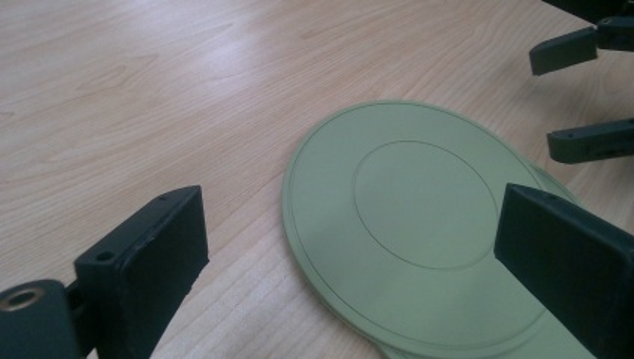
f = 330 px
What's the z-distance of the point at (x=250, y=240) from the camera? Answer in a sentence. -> The camera is separated from the point at (x=250, y=240) by 6.9 inches.
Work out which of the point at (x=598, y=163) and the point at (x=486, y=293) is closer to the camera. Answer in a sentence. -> When the point at (x=598, y=163) and the point at (x=486, y=293) are compared by distance to the camera, the closer is the point at (x=486, y=293).
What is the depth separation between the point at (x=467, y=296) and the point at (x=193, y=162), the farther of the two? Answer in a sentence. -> The point at (x=193, y=162) is farther from the camera than the point at (x=467, y=296) by 1.6 inches.
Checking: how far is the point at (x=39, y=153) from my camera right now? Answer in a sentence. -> In this image, the depth of the point at (x=39, y=153) is roughly 7.5 inches.
